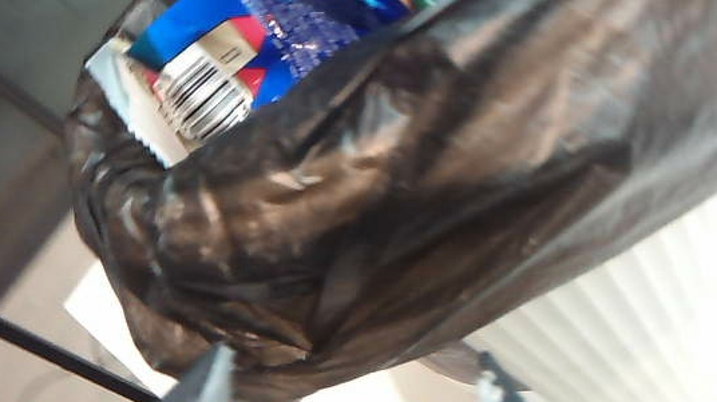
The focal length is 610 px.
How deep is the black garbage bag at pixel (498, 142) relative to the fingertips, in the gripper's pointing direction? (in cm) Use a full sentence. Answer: The black garbage bag at pixel (498, 142) lies ahead of the gripper tips, along the gripper axis, by 2.7 centimeters.
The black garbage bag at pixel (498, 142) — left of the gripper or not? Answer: No
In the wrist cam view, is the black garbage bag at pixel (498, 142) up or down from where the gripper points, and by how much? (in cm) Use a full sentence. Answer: The up/down move of the end effector in its own frame that lines it up with the black garbage bag at pixel (498, 142) is 2.2 centimeters up.
